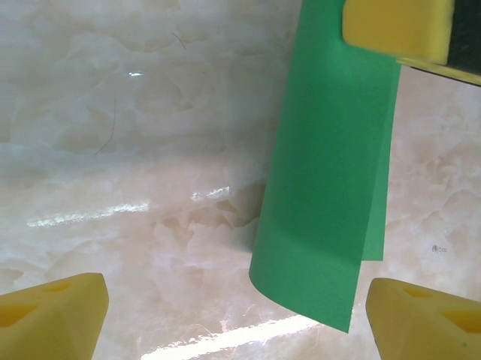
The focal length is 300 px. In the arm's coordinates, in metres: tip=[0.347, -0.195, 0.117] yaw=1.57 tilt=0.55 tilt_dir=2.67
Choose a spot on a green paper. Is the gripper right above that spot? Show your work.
Green paper: pixel (334, 160)
Going straight down, the gripper lands at: (195, 239)
Gap right in the image ≈ 0.041 m
Gap up in the image ≈ 0.044 m
Image right, in the arm's axes = (cos(yaw), sin(yaw)) = (cos(1.57), sin(1.57)) = (0.001, 1.000)
Image up, in the arm's axes = (-sin(yaw), cos(yaw)) = (-1.000, 0.001)
Move = gap right × image right + gap up × image up = 0.041 × (0.001, 1.000) + 0.044 × (-1.000, 0.001) = (-0.044, 0.041) m
New position = tip + move = (0.347, -0.195) + (-0.044, 0.041) = (0.303, -0.154) m
Distance to move = √((-0.044)² + 0.041²) = 0.060 m
Lined up (within 0.02 m)? 0.060 ≥ 0.02, so no
